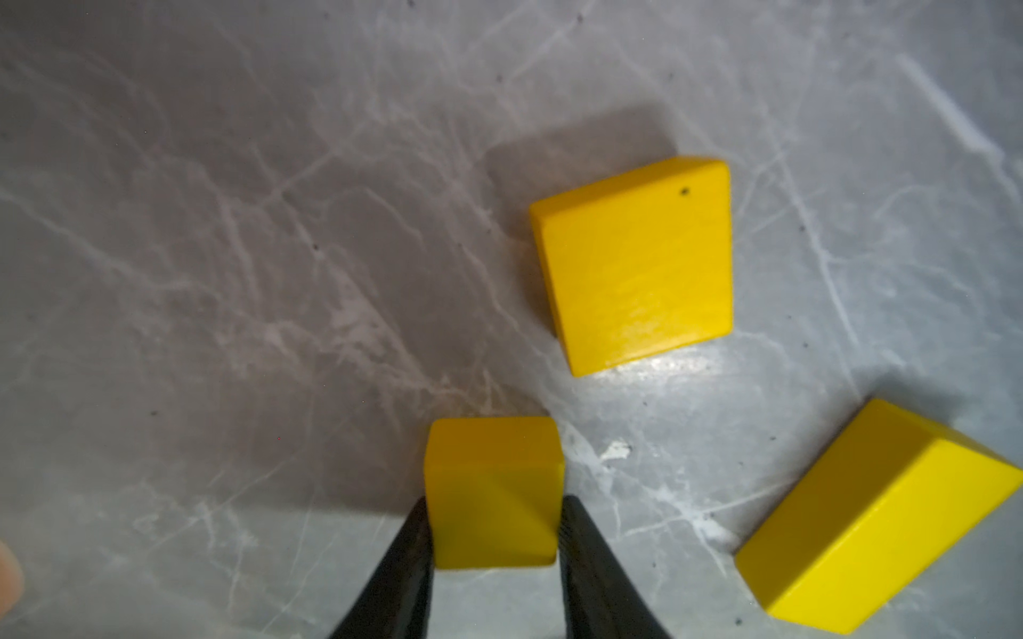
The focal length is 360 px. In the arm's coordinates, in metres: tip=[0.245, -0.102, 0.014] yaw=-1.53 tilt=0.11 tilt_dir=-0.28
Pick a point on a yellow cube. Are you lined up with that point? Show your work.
Yellow cube: pixel (495, 460)
Where the gripper would land: (495, 520)
Gap right in the image ≈ 0.000 m
Gap up in the image ≈ 0.024 m
Image right, in the arm's axes = (cos(yaw), sin(yaw)) = (cos(-1.53), sin(-1.53)) = (0.041, -0.999)
Image up, in the arm's axes = (-sin(yaw), cos(yaw)) = (0.999, 0.041)
Move = gap right × image right + gap up × image up = 0.000 × (0.041, -0.999) + 0.024 × (0.999, 0.041) = (0.024, 0.001) m
Target = tip + move = (0.245, -0.102) + (0.024, 0.001) = (0.269, -0.101) m
Length of the move = √(0.024² + 0.001²) = 0.024 m
Lined up (within 0.02 m)? 0.024 ≥ 0.02, so no
